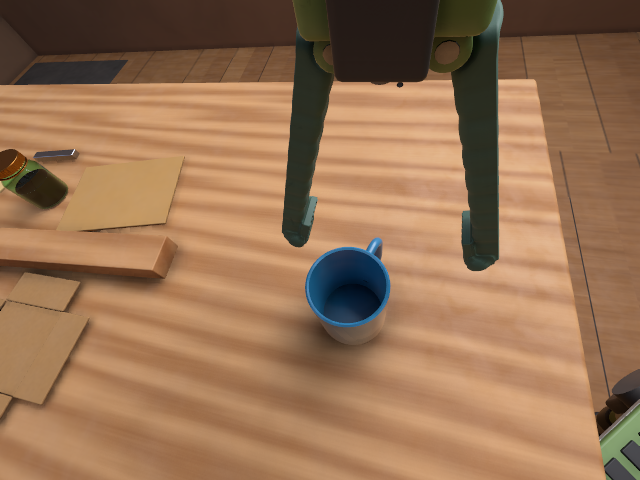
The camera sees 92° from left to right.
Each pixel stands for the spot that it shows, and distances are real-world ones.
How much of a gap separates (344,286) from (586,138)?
1.60m

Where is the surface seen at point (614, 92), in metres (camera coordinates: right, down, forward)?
(1.426, -0.714, 1.503)

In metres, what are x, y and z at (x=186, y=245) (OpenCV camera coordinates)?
(-0.222, 0.009, 0.515)

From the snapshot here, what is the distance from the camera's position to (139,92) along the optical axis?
2.504 ft

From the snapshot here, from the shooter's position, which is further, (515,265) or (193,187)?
(193,187)

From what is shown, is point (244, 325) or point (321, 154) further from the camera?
point (321, 154)

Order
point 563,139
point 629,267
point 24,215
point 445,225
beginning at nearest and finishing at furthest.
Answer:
point 445,225, point 24,215, point 629,267, point 563,139

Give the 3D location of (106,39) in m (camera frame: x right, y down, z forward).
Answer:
(-1.645, -1.545, 2.392)

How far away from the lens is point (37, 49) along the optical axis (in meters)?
2.61

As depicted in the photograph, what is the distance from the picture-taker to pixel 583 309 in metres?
1.06

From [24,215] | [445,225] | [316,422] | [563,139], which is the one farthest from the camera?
[563,139]

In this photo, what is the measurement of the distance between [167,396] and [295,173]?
1.182ft

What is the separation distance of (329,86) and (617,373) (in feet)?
4.30

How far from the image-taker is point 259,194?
0.55m

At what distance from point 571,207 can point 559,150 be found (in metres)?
0.31

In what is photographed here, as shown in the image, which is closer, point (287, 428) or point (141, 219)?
point (287, 428)

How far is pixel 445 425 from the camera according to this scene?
0.34 metres

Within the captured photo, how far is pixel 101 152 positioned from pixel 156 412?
0.56 meters

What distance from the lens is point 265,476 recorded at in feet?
1.13

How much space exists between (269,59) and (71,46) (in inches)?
69.18

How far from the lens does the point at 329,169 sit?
0.55 metres

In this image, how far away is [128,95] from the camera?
764mm

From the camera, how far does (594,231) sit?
3.890 ft
